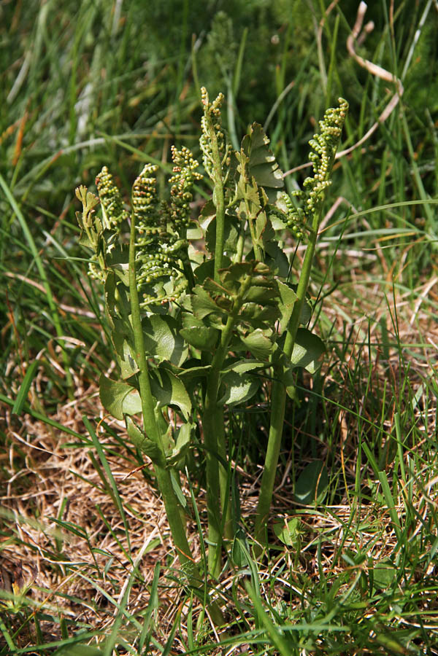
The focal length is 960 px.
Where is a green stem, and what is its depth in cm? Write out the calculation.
Position in the image: (152, 426)
Edge pixels: (132, 213), (190, 584)
Size in the image = sqrt((190 - 132)^2 + (584 - 213)^2) = 376 px
Physical size ≈ 10.5 cm
Distance = focal length * physical size / size in the image = 960 * 10.5 / 376 = 26.8 cm
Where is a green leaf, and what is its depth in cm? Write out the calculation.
Position in the image: (262, 162)
Edge pixels: (251, 125), (275, 200)
Size in the image = sqrt((275 - 251)^2 + (200 - 125)^2) = 79 px
Physical size ≈ 2.2 cm
Distance = focal length * physical size / size in the image = 960 * 2.2 / 79 = 26.7 cm
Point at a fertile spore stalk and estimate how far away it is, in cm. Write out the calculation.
Position in the image: (309, 214)
Edge pixels: (258, 539), (339, 101)
Size in the image = sqrt((339 - 258)^2 + (539 - 101)^2) = 445 px
Physical size ≈ 12.3 cm
Distance = focal length * physical size / size in the image = 960 * 12.3 / 445 = 26.5 cm
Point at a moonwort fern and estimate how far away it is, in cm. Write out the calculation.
Position in the image: (208, 307)
Edge pixels: (190, 581), (219, 96)
Size in the image = sqrt((219 - 190)^2 + (581 - 96)^2) = 486 px
Physical size ≈ 13.4 cm
Distance = focal length * physical size / size in the image = 960 * 13.4 / 486 = 26.5 cm
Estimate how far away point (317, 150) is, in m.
0.26
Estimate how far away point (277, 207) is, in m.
0.27
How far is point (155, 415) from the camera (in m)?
0.27
